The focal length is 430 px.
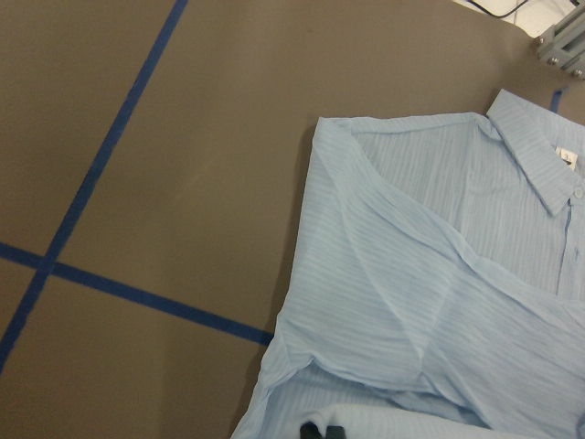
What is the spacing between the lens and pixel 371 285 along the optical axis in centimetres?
35.7

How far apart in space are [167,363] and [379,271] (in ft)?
0.604

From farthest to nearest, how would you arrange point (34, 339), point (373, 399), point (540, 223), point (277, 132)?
point (540, 223)
point (277, 132)
point (373, 399)
point (34, 339)

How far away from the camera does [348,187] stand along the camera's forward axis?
379 millimetres

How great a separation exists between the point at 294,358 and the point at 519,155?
306 mm

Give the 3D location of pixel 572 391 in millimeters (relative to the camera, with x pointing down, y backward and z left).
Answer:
(151, -375, -248)

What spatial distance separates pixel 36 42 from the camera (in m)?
0.350

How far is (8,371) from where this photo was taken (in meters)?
0.283

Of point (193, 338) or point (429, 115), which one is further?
point (429, 115)

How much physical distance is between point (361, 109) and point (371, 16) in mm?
112

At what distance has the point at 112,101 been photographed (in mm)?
351

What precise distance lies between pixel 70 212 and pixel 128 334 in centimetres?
10.1

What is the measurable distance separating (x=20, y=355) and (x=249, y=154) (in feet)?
0.738

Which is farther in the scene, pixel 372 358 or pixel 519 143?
pixel 519 143

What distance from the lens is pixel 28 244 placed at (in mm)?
307

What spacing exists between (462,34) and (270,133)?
0.838 feet

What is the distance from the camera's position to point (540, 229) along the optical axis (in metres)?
0.418

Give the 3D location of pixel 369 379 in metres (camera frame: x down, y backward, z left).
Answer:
(0.121, -0.328, -0.059)

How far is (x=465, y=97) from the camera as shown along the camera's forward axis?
442 millimetres

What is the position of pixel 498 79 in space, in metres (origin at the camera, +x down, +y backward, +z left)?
(-0.154, -0.459, -0.222)

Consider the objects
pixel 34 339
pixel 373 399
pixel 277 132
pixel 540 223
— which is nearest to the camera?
pixel 34 339

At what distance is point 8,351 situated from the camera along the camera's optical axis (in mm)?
286

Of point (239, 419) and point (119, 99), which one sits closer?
point (239, 419)
